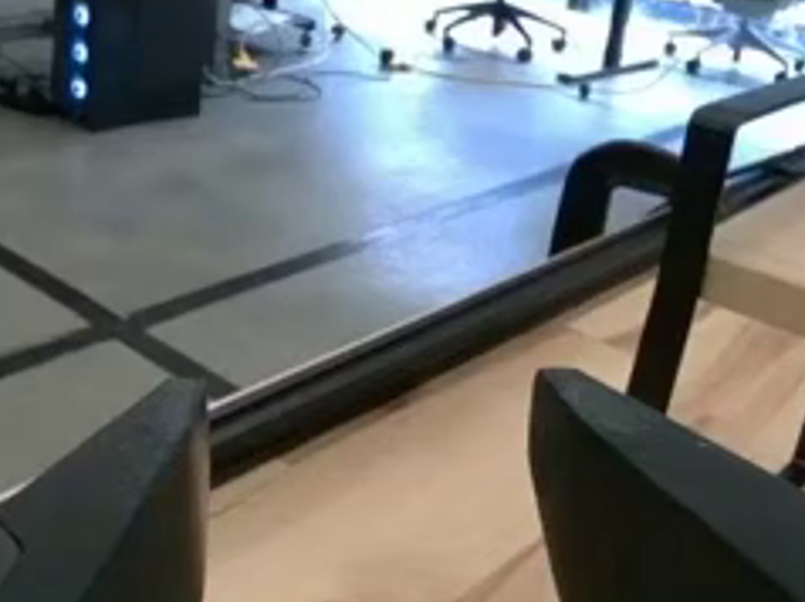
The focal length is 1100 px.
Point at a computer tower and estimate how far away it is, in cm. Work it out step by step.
Position in the image: (136, 11)
Edges: (55, 49), (211, 49)
Apparent size = 211 - 55 = 156 px
True size ~ 50.1 cm
Depth = focal length * true size / apparent size = 1100 * 50.1 / 156 = 353.3 cm
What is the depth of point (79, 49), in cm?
334.0
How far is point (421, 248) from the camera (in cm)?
283.1
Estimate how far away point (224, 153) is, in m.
3.41
